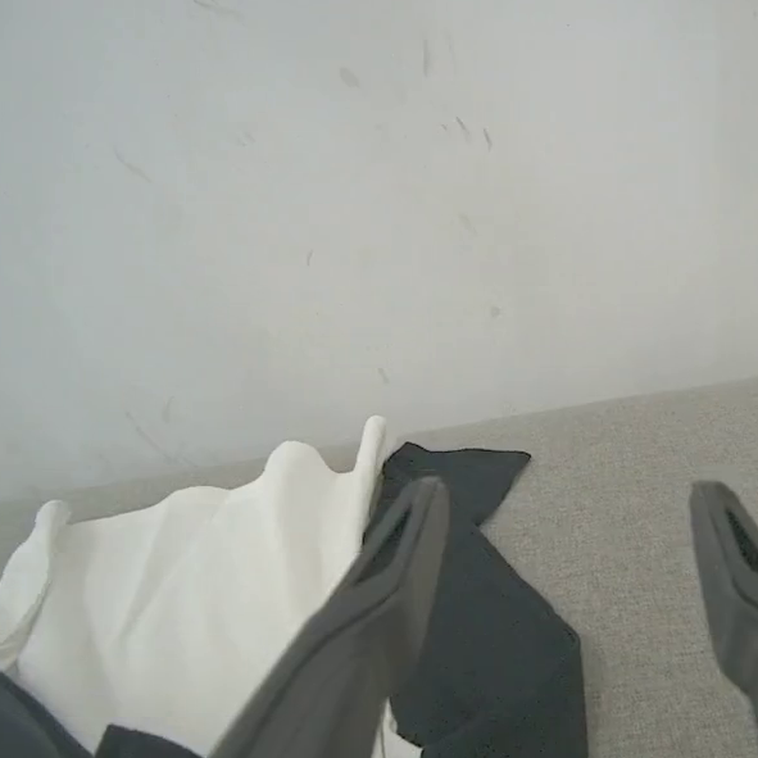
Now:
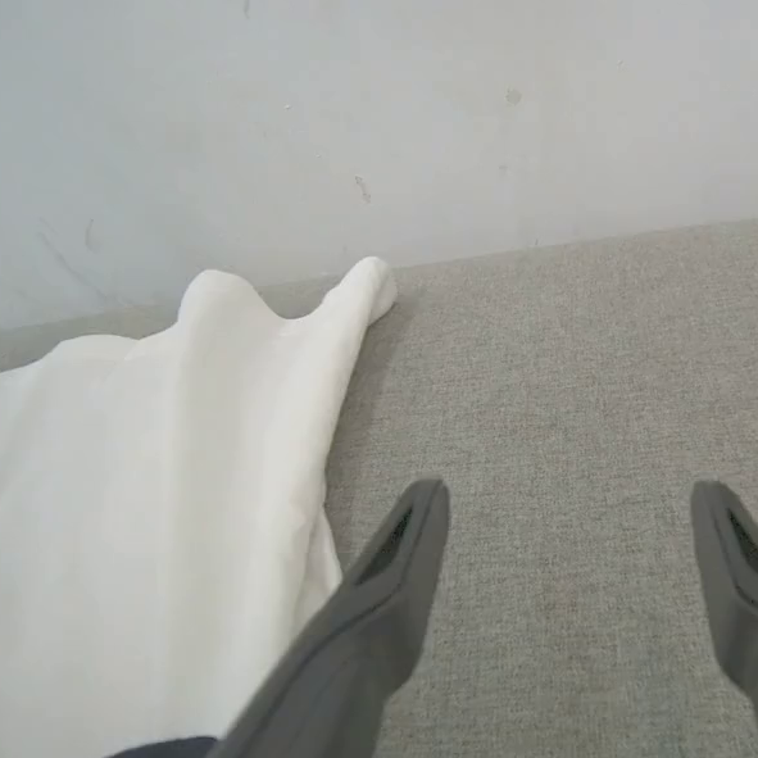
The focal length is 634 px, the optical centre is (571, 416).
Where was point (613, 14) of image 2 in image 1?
[564, 258]
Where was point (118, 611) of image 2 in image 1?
[252, 654]
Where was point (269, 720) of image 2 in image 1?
on the gripper
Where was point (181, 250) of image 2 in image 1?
[238, 423]
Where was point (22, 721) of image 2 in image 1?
[195, 720]
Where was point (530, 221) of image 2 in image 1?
[509, 395]
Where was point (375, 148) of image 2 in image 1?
[394, 347]
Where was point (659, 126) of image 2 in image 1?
[602, 327]
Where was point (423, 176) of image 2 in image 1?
[429, 365]
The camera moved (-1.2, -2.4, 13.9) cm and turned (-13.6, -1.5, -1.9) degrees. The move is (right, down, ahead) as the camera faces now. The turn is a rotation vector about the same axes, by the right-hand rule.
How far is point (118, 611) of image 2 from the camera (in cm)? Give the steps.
Match in image 1: (252, 654)
Lens distortion: too large to triangulate
Depth ≈ 19.2 cm
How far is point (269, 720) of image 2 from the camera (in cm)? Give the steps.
Match in image 1: it moves with the camera, so can't triangulate
Depth ≈ 6.5 cm
